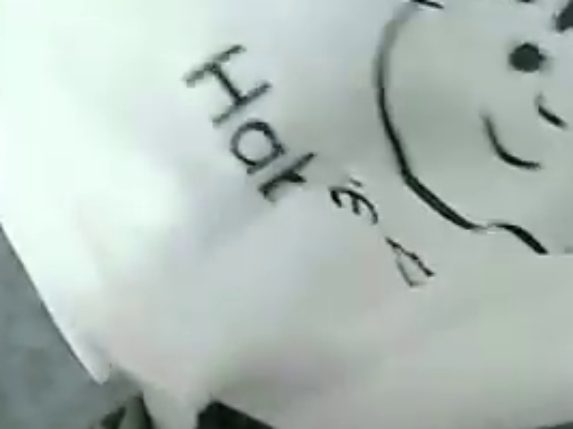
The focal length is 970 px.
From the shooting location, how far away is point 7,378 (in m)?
0.26

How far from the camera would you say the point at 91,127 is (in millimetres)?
257

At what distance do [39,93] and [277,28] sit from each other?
2.79 inches

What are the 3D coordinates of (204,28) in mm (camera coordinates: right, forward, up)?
(-21, 256, 49)

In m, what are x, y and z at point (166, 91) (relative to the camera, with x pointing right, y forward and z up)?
(-0.032, 0.255, 0.032)

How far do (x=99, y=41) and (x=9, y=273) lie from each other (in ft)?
0.23

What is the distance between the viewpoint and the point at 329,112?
25.0cm

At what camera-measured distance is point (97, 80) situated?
26.1 centimetres

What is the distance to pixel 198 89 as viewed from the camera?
254 millimetres

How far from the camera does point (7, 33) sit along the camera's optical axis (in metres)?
0.28

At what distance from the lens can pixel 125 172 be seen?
0.25 meters

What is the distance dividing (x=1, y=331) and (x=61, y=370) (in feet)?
0.07

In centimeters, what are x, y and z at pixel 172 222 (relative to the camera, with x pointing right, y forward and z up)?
(-2.9, 24.8, -0.2)

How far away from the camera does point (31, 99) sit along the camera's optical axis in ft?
0.90

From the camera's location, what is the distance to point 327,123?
0.818 ft
